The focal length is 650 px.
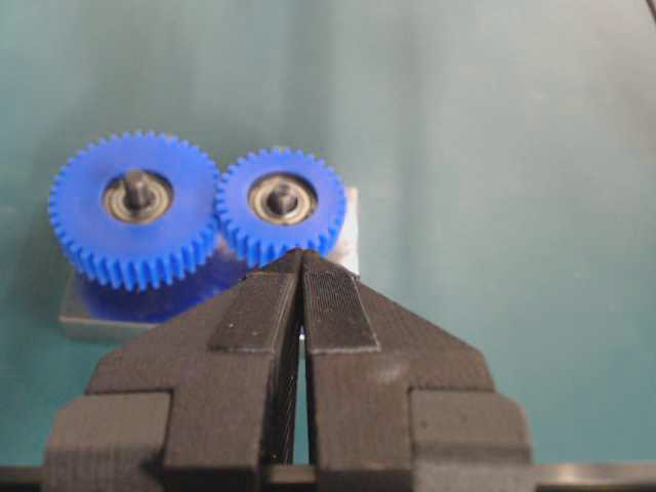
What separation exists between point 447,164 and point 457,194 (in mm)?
24

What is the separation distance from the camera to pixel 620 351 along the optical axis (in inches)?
14.19

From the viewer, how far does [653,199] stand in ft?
1.392

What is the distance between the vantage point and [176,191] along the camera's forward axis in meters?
0.313

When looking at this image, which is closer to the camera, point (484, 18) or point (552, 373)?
point (552, 373)

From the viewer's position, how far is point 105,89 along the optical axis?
0.429 metres

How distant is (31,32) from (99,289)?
0.751 ft

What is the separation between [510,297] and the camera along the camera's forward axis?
1.223ft

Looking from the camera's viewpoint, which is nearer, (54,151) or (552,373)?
(552,373)

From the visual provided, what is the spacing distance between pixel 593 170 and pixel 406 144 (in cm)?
12.7

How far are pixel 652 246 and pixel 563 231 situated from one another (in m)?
0.057

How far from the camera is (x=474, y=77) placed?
1.549 ft

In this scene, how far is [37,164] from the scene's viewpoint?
390 millimetres

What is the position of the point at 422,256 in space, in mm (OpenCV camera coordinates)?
(62, 9, 382)

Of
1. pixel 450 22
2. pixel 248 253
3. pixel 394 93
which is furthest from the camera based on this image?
pixel 450 22

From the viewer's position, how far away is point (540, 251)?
1.287 feet

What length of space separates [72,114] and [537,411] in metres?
0.328

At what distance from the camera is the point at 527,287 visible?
378 mm

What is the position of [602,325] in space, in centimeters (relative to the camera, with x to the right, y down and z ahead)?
(16.2, 4.7, 36.9)

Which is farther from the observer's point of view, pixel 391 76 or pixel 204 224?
pixel 391 76

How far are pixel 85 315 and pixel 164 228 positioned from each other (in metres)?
0.063

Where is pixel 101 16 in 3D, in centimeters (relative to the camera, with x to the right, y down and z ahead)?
(-15.4, -16.2, 46.7)

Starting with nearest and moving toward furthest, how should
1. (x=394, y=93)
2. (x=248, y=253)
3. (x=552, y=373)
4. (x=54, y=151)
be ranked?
(x=248, y=253), (x=552, y=373), (x=54, y=151), (x=394, y=93)
